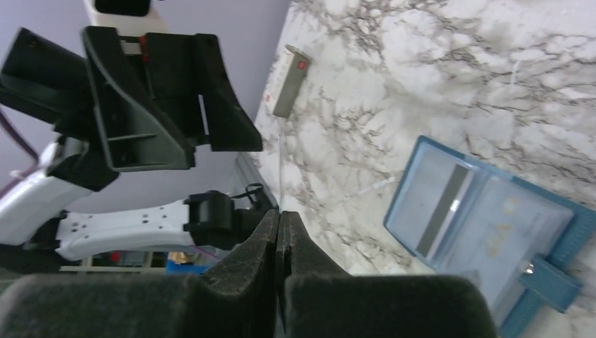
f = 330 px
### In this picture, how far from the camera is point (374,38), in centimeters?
That's 41.5 centimeters.

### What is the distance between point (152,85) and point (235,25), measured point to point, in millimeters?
That's roughly 500 millimeters.

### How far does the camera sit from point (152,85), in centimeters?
Looks like 25.5 centimeters.

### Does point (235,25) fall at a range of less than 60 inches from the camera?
yes

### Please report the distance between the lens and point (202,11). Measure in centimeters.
66.2 centimeters from the camera.

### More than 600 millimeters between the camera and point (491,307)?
no

